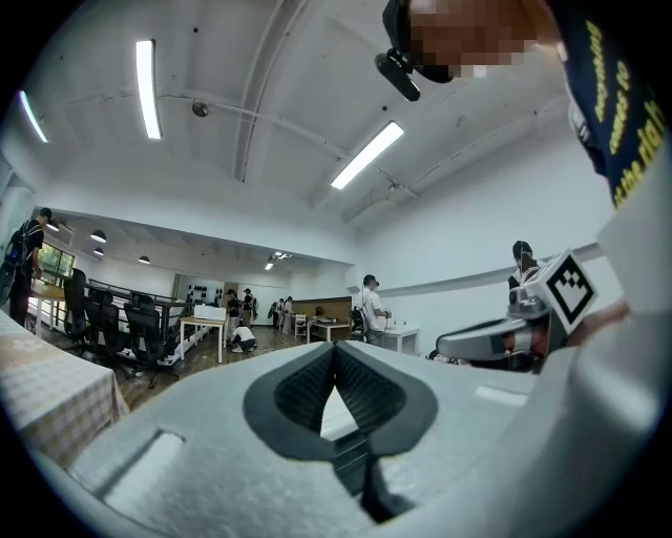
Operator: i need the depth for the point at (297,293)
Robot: I'd estimate 5.7 m.
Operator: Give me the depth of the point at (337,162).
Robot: The point at (337,162) sits about 2.4 m away.
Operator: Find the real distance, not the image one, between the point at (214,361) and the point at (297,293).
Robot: Just about 3.7 m.
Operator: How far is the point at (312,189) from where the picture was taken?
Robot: Depth: 3.1 m.
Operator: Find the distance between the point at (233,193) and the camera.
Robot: I'd say 2.5 m.
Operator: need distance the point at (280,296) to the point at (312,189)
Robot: I get 4.0 m.
